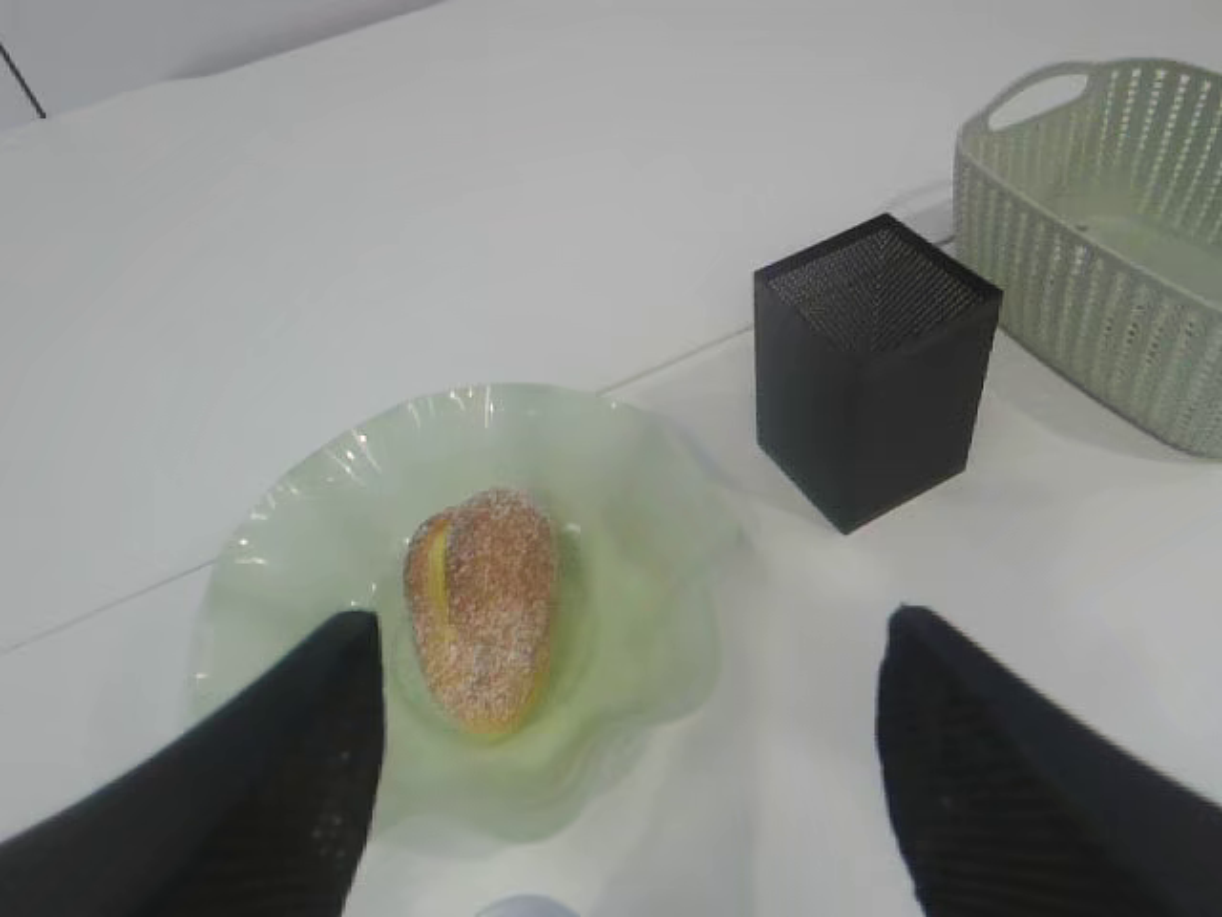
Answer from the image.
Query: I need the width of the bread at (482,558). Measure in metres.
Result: 0.055 metres
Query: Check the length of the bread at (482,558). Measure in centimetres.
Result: 9.5 centimetres
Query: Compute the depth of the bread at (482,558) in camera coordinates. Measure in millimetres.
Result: 367 millimetres
